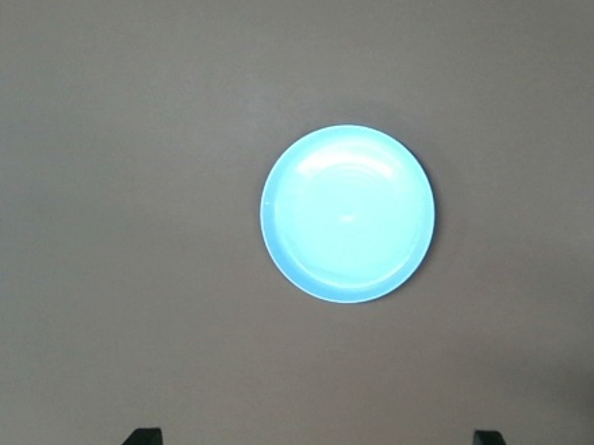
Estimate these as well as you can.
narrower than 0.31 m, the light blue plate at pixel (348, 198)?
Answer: yes
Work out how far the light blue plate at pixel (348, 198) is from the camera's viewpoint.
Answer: about 55.7 cm
